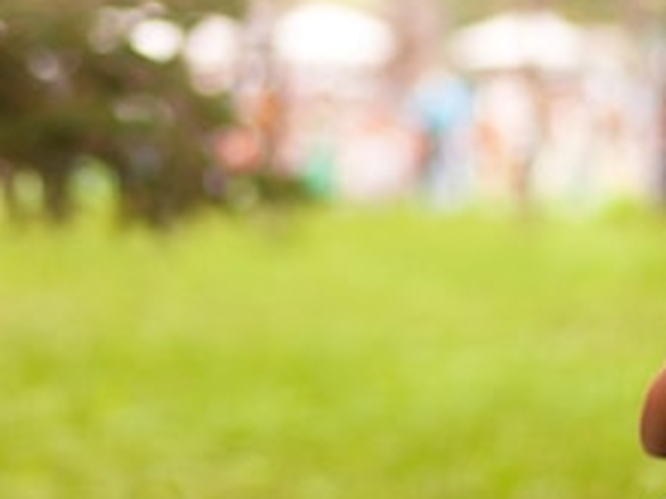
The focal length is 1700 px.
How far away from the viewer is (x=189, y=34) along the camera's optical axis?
19.3 ft

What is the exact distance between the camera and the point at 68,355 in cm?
1142

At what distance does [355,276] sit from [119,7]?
9.12 m

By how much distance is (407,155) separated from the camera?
2690cm

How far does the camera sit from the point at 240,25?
6.09 meters

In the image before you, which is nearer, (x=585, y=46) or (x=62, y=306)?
(x=62, y=306)

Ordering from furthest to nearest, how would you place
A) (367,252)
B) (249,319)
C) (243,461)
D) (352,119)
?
(352,119)
(367,252)
(249,319)
(243,461)

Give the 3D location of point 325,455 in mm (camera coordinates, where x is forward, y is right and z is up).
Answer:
(8663, -33, -1039)

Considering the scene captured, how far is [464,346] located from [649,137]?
60.4ft

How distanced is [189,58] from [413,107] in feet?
66.1

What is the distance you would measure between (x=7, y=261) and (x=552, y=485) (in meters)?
9.88

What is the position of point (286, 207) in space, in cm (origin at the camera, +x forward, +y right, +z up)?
(625, -17, 16)

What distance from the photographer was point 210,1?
19.4ft

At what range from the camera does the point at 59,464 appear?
8692mm

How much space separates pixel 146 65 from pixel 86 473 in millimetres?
3088

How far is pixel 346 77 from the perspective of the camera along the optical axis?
40.2m

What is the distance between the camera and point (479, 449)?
27.8 ft

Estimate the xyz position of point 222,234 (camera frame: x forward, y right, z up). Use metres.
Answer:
(18.73, -1.19, 0.17)

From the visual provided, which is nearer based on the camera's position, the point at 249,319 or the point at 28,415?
the point at 28,415

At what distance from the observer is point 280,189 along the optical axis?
20.5ft

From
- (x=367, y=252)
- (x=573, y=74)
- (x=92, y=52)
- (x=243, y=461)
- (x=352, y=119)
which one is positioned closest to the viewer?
(x=92, y=52)

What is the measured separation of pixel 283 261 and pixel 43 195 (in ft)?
32.6

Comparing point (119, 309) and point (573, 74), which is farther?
point (573, 74)
